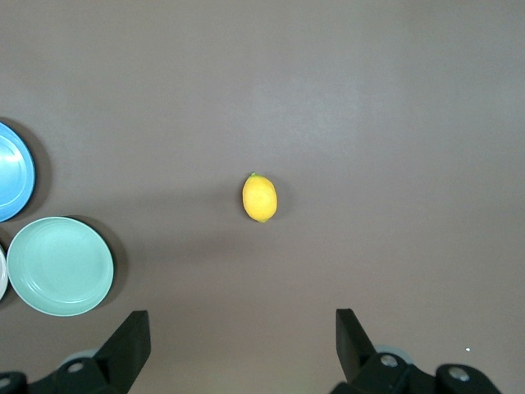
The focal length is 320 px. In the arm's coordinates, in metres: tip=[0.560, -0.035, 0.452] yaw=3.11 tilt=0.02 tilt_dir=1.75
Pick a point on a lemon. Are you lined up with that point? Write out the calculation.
Lemon: at (259, 196)
Going straight down, the gripper lands at: (255, 201)
Gap right in the image ≈ 0.008 m
Gap up in the image ≈ 0.009 m
Image right, in the arm's axes = (cos(yaw), sin(yaw)) = (cos(3.11), sin(3.11)) = (-1.000, 0.032)
Image up, in the arm's axes = (-sin(yaw), cos(yaw)) = (-0.032, -1.000)
Move = gap right × image right + gap up × image up = 0.008 × (-1.000, 0.032) + 0.009 × (-0.032, -1.000) = (-0.008, -0.009) m
Target = tip + move = (0.560, -0.035) + (-0.008, -0.009) = (0.552, -0.044) m
Distance to move = √((-0.008)² + (-0.009)²) = 0.012 m
Lined up (within 0.02 m)? 0.012 < 0.02, so yes
